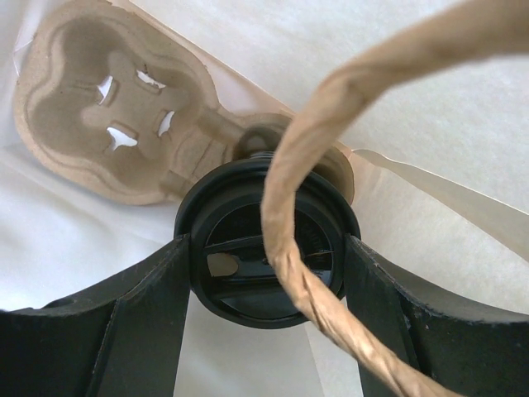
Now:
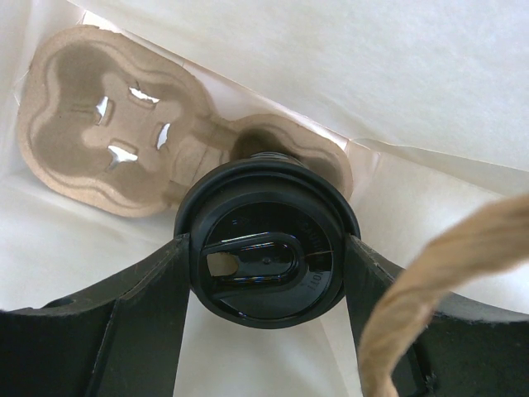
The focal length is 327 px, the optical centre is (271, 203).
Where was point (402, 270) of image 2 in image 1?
on the gripper
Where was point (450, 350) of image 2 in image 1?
on the gripper
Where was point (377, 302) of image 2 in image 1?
on the gripper
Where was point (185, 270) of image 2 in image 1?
on the gripper
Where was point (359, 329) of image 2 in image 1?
on the gripper
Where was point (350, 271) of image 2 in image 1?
on the gripper
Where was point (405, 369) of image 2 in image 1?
on the gripper
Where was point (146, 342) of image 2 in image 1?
on the gripper
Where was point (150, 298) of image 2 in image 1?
on the gripper
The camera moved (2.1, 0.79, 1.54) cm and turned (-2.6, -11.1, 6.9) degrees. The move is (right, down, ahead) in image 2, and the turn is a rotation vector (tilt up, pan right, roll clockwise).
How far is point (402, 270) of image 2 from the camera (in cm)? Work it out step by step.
In image 1: it moves with the camera, so can't triangulate
Depth by eye ≈ 10.2 cm
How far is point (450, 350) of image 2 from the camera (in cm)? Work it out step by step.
In image 1: it moves with the camera, so can't triangulate
Depth by eye ≈ 6.1 cm
